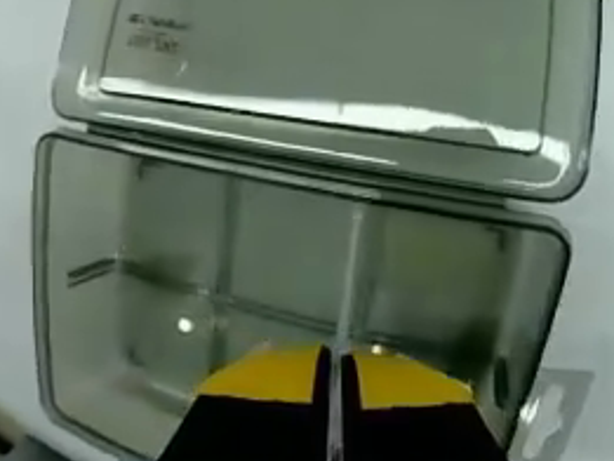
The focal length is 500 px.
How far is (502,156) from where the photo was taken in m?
0.12

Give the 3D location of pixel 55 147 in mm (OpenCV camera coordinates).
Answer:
(-84, -24, 149)

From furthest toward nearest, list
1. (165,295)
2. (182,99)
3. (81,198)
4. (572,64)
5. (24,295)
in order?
(24,295), (165,295), (81,198), (182,99), (572,64)

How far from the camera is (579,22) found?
10.6 centimetres

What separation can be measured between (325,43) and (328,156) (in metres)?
0.03

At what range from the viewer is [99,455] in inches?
9.25

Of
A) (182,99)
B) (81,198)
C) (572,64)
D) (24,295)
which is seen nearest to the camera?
(572,64)

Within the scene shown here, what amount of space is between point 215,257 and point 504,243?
103mm

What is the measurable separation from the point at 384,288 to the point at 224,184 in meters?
0.07

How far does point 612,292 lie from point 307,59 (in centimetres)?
12.7

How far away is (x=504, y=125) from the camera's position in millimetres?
120

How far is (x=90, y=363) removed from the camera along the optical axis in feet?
0.63

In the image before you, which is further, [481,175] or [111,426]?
[111,426]

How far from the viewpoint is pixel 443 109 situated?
125 mm

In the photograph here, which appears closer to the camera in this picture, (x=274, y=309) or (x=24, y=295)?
(x=274, y=309)

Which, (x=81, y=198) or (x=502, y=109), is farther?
(x=81, y=198)

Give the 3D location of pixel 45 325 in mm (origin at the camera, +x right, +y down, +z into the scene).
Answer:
(-95, 39, 164)

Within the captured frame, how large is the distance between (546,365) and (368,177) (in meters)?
0.10

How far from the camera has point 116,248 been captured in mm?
197

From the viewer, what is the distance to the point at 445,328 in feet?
0.54

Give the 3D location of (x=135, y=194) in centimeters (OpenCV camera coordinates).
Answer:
(-6.9, -1.3, 19.1)

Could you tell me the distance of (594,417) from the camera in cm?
15.7

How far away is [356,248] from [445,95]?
6.3 cm
